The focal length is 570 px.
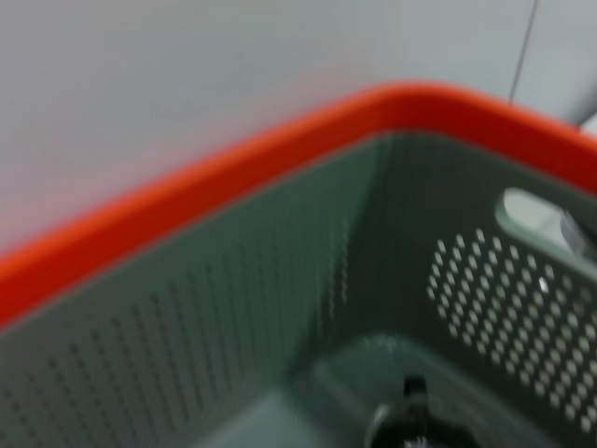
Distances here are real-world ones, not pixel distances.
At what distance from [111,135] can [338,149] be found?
0.117 meters

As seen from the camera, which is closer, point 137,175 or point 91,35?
point 91,35

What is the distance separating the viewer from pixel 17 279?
0.216 metres

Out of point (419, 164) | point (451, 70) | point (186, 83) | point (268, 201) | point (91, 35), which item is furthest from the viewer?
point (451, 70)

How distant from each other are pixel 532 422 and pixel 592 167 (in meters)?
0.180

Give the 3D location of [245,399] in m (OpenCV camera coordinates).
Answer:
(-0.030, 0.110, 0.366)

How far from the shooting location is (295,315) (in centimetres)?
35.1

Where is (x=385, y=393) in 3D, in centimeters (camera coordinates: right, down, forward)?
(6.2, 11.0, 37.9)

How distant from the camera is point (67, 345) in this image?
0.805 ft

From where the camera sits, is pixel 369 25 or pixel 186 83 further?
pixel 369 25

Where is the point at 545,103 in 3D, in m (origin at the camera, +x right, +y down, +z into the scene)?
(0.224, -0.111, 0.509)

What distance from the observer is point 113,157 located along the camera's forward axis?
0.756ft

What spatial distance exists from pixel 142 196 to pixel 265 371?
6.67 inches

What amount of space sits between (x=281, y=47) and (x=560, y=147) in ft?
0.450

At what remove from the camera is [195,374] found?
31.8cm

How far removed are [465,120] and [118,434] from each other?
0.243 meters

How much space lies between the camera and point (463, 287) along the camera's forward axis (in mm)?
349

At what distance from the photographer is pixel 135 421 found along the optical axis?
1.001 feet

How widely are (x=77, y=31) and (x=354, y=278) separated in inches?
9.04

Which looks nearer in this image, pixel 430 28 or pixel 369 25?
pixel 369 25

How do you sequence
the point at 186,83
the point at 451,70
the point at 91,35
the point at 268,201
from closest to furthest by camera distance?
the point at 91,35 → the point at 186,83 → the point at 268,201 → the point at 451,70

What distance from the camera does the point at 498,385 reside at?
36.8cm

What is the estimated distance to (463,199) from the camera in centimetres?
31.6
